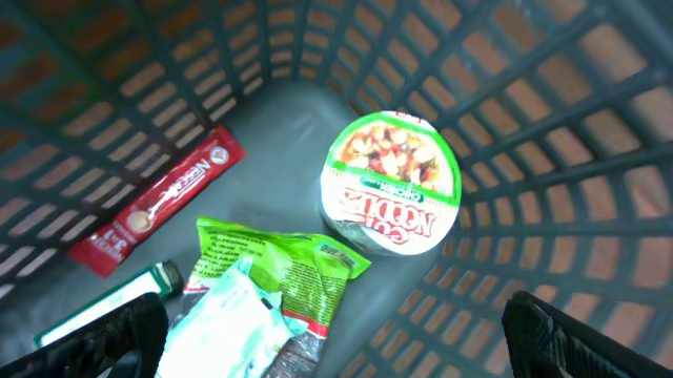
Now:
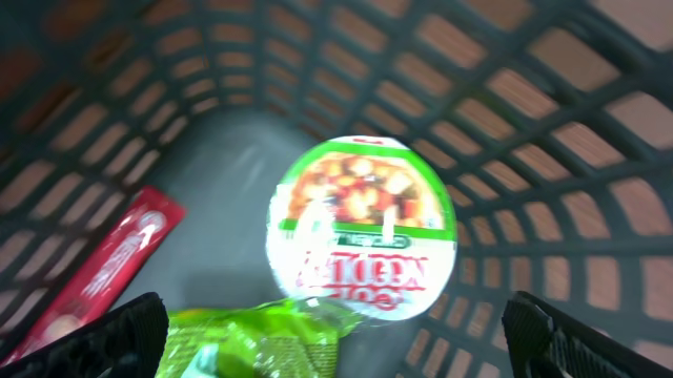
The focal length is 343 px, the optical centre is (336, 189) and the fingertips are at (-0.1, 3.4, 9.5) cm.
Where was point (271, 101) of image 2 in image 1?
[334, 79]
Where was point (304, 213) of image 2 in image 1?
[351, 160]
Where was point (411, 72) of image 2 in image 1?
[451, 73]
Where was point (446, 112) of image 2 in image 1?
[471, 109]
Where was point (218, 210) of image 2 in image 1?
[270, 158]
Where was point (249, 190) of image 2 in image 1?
[299, 147]
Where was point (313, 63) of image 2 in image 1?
[378, 53]
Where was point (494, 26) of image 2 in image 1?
[517, 48]
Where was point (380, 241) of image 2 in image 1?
[401, 193]
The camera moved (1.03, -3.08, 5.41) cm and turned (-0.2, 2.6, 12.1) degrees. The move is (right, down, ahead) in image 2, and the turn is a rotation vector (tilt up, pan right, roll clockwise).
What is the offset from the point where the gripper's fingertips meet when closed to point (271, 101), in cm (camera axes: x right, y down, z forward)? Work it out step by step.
In image 1: (334, 79)
Lens distortion: small
Corrected for the turn = (334, 79) rotated by (0.2, -2.6, -12.1) degrees = (295, 82)
Parallax in x = 295 − 271 = 24 px
Pixels from centre = 295 − 336 = -41 px
Depth = (focal length × move right − pixels from centre × move ahead) ÷ parallax = (343 × 1.03 − (-41) × 5.41) ÷ 24 = (353.29 − (-221.81)) ÷ 24 = 575.1 ÷ 24 = 24.0 cm
Right of the camera = (x − centre x) × depth ÷ focal length = (271 − 336) × 24.0 ÷ 343 = -4.5 cm
Down from the camera = (y − centre y) × depth ÷ focal length = (101 − 189) × 24.0 ÷ 343 = -6.2 cm
From the fingertips = (right, down, depth) − fingertips = (-4.5, -6.2, 24.0) − (-0.1, 3.4, 9.5) = (-4.4, -9.6, 14.5) cm
If I closed now, would that point be between the fingertips? no
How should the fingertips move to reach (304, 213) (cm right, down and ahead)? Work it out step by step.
In image 1: (351, 160)
Lens distortion: small
Corrected for the turn = (351, 160) rotated by (0.2, -2.6, -12.1) degrees = (329, 158)
Parallax in y = 158 − 213 = -55 px
Pixels from centre = 158 − 189 = -31 px
Depth = (focal length × move down − pixels from centre × move ahead) ÷ parallax = (343 × (-3.08) − (-31) × 5.41) ÷ (-55) = (-1056.44 − (-167.71)) ÷ (-55) = -888.73 ÷ (-55) = 16.2 cm
Right of the camera = (x − centre x) × depth ÷ focal length = (304 − 336) × 16.2 ÷ 343 = -1.5 cm
Down from the camera = (y − centre y) × depth ÷ focal length = (213 − 189) × 16.2 ÷ 343 = 1.1 cm
From the fingertips = (right, down, depth) − fingertips = (-1.5, 1.1, 16.2) − (-0.1, 3.4, 9.5) = (-1.4, -2.3, 6.7) cm
If I closed now, would that point be between the fingertips? no
